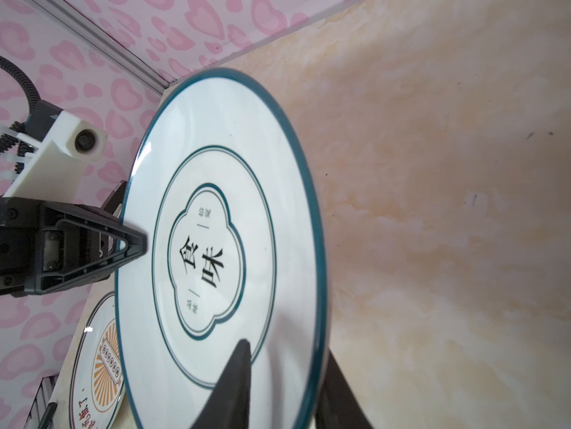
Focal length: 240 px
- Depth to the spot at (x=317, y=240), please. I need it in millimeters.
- 73 millimeters
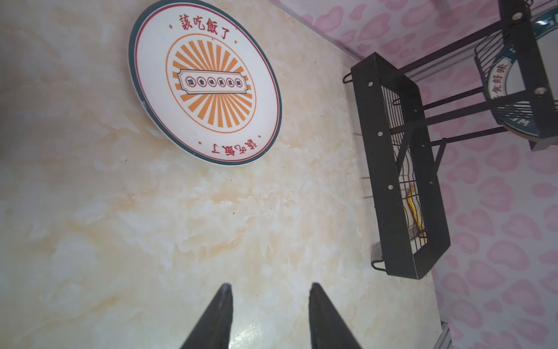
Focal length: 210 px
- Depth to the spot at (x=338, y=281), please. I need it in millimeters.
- 341 millimeters
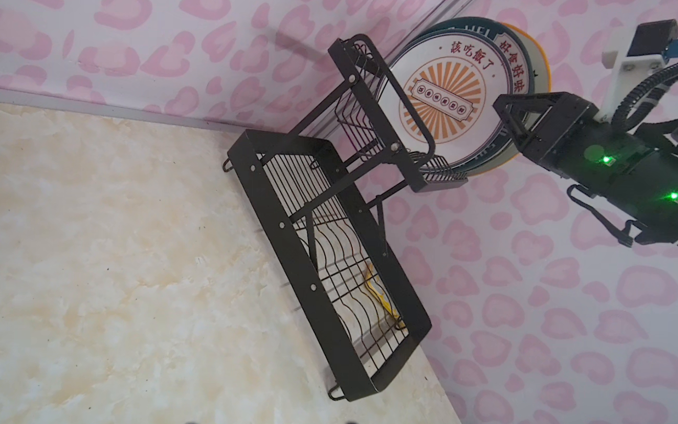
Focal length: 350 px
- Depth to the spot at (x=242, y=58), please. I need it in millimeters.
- 556 millimeters
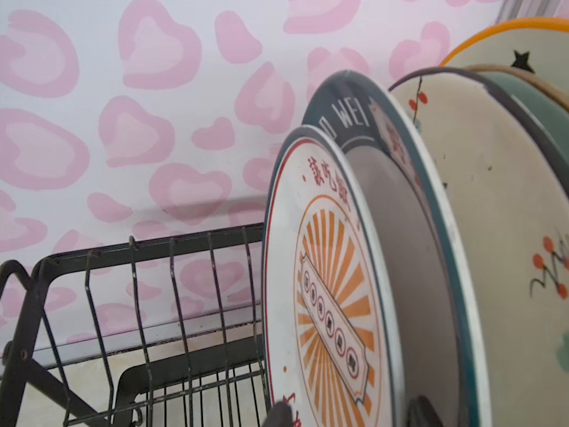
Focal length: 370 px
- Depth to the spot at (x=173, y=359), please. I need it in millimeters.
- 389 millimeters
